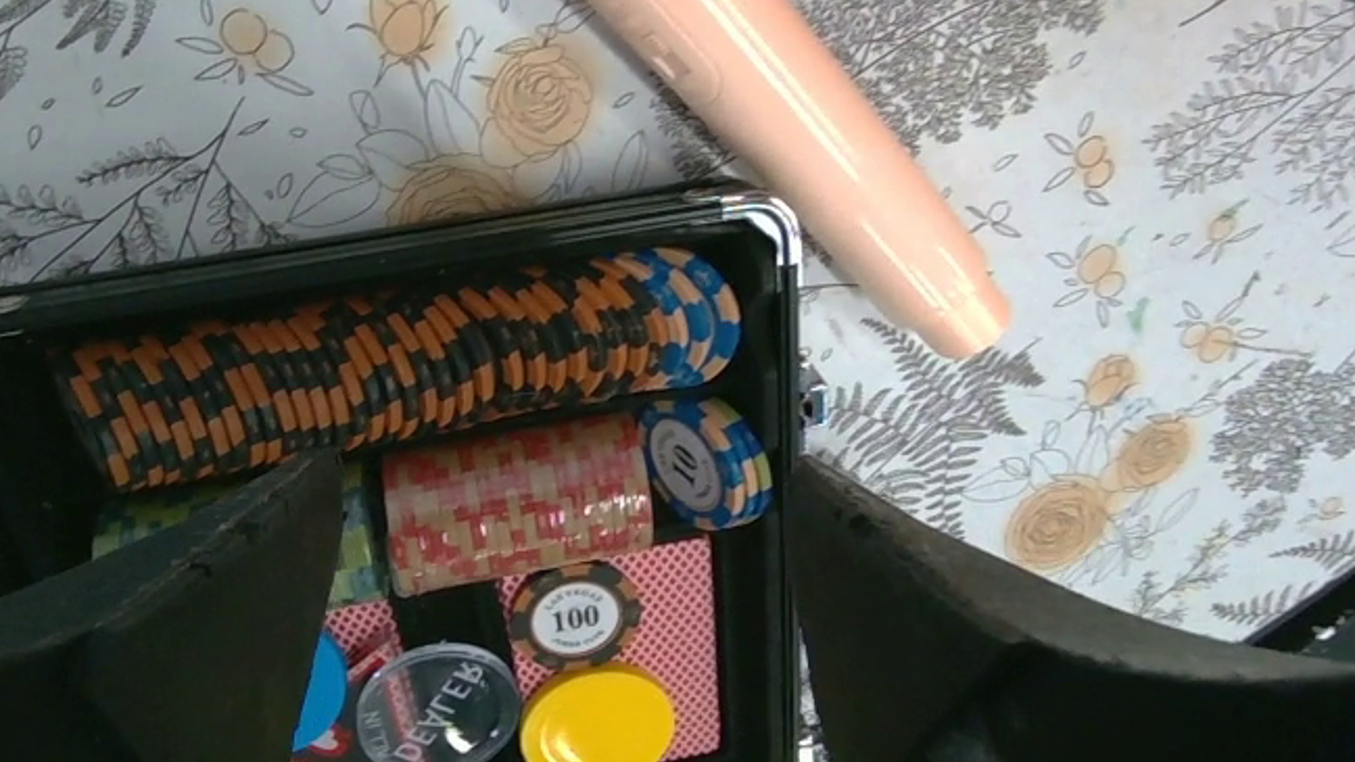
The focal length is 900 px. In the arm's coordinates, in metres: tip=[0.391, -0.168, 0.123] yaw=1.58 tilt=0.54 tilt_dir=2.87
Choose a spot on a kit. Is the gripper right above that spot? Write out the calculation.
Kit: pixel (531, 360)
Spot straight below the gripper: (511, 330)
Error right in the picture: about 0.005 m
Error up in the picture: about -0.008 m
Picture right, in the arm's axes = (cos(yaw), sin(yaw)) = (cos(1.58), sin(1.58)) = (-0.009, 1.000)
Picture up, in the arm's axes = (-sin(yaw), cos(yaw)) = (-1.000, -0.009)
Move = error right * picture right + error up * picture up = 0.005 * (-0.009, 1.000) + (-0.008) * (-1.000, -0.009) = (0.008, 0.005) m
New position = tip + move = (0.391, -0.168) + (0.008, 0.005) = (0.399, -0.163) m
Length of the move = sqrt(0.008^2 + 0.005^2) = 0.009 m
Lined up (within 0.02 m)? 0.009 < 0.02, so yes
